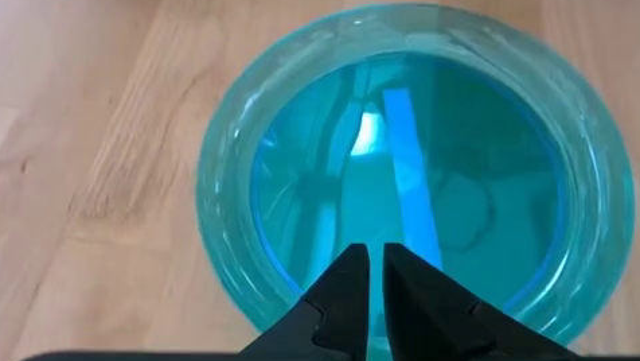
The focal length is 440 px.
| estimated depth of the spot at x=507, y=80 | 18.2 centimeters |
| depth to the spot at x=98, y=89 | 20.8 centimeters |
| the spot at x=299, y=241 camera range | 16.5 centimeters |
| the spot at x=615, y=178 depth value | 16.0 centimeters |
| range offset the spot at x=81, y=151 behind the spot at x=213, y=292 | 3.3 centimeters |
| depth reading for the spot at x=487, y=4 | 20.9 centimeters |
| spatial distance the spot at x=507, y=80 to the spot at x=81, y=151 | 18.6 centimeters |
